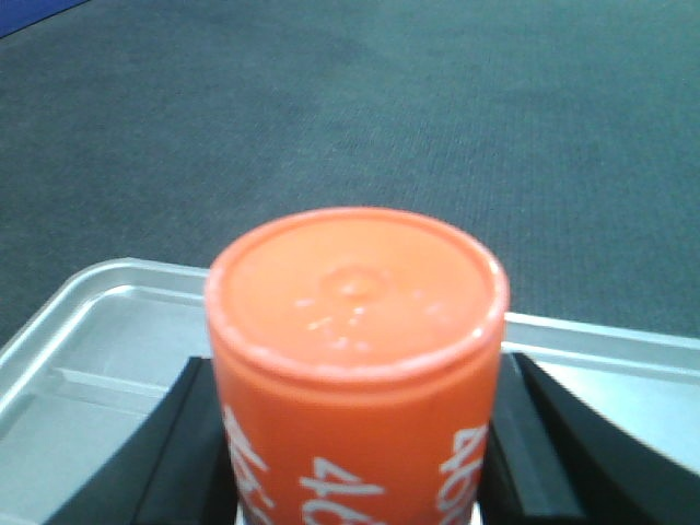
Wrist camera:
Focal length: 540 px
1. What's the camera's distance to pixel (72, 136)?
29.1 centimeters
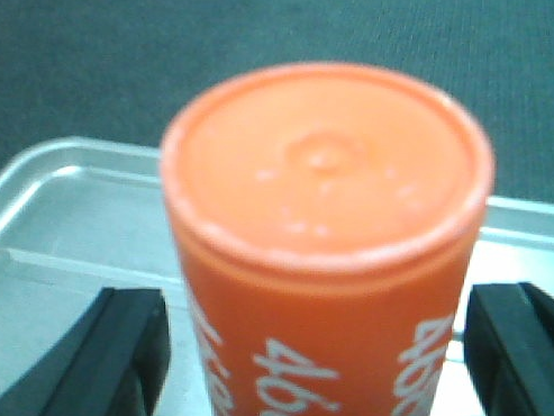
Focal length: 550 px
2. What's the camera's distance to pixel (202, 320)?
7.7 centimeters
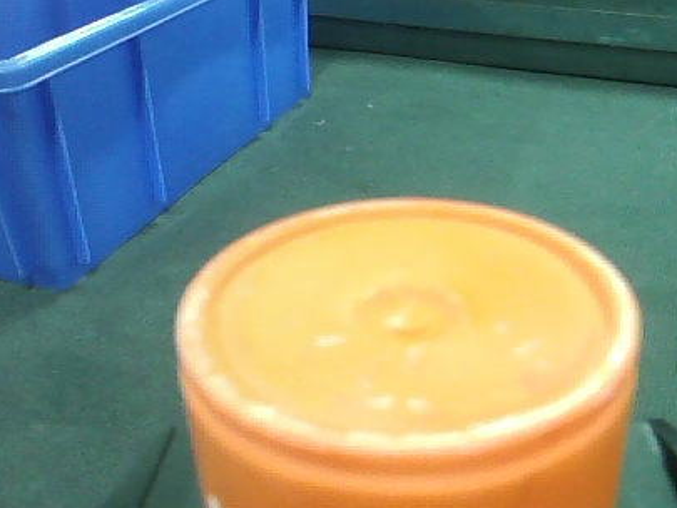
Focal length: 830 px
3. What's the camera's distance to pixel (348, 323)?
7.7 centimeters
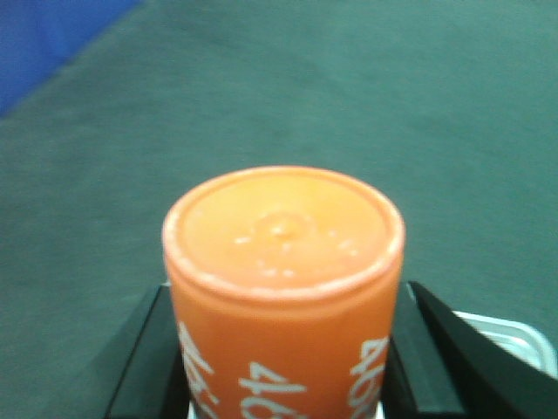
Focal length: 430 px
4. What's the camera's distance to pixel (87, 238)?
32.0 centimeters
